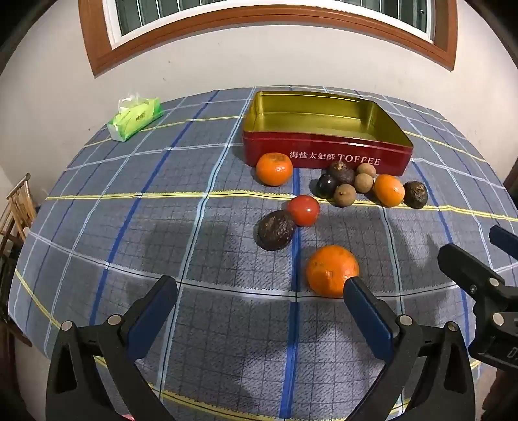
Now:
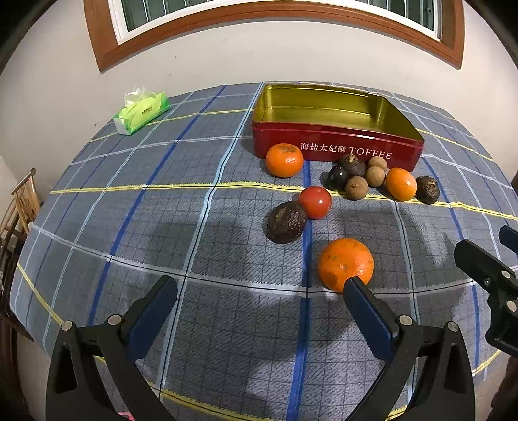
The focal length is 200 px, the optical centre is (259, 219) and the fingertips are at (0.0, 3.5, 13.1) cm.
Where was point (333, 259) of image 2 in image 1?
[320, 265]
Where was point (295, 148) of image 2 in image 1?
[285, 156]
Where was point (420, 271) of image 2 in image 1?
[407, 275]
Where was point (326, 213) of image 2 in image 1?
[315, 221]
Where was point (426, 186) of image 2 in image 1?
[414, 191]
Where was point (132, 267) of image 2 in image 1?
[130, 274]
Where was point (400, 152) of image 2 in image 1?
[389, 158]
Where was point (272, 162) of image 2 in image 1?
[263, 171]
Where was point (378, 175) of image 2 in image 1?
[366, 182]
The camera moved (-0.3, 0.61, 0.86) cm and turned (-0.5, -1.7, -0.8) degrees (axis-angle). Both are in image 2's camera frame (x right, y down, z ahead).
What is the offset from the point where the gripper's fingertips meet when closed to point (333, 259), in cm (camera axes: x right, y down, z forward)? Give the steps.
In image 1: (320, 265)
Lens distortion: small
With the camera's turn undone = (320, 265) rotated by (0.5, 1.7, 0.8) degrees = (326, 264)
Disparity in x = 326 - 333 = -7 px, too small to triangulate
Depth ≈ 13.1 cm
Right of the camera ≈ 5.2 cm
Down from the camera ≈ 2.8 cm
Offset = (right, down, depth) - fingertips = (5.2, 2.8, 13.1) - (0.0, 3.5, 13.1) = (5.2, -0.7, 0.0) cm
Would closing now pinch that exact spot? no
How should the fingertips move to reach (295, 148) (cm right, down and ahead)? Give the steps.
In image 1: (285, 156)
Lens distortion: small
With the camera's turn undone = (285, 156) rotated by (0.5, 1.7, 0.8) degrees = (292, 154)
Disparity in y = 154 - 148 = 6 px, too small to triangulate
Depth ≈ 20.5 cm
Right of the camera ≈ 3.9 cm
Down from the camera ≈ -7.7 cm
Offset = (right, down, depth) - fingertips = (3.9, -7.7, 20.5) - (0.0, 3.5, 13.1) = (3.9, -11.2, 7.4) cm
Would closing now pinch that exact spot? no
